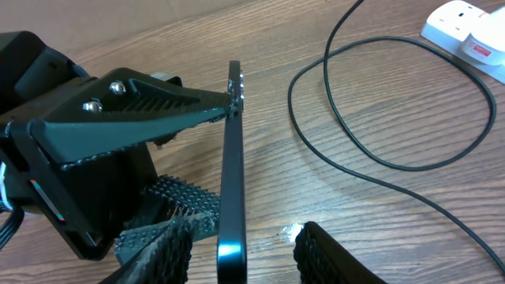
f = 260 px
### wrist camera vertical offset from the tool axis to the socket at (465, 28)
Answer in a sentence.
Move 67 mm up.

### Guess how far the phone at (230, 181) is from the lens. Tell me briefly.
Looks like 86 mm.

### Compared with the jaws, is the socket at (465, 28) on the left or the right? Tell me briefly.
Should be right.

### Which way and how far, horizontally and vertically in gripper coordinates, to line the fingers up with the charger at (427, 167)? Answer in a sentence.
You'd move 201 mm right and 76 mm down.

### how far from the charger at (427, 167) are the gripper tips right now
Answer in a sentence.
It's 280 mm.

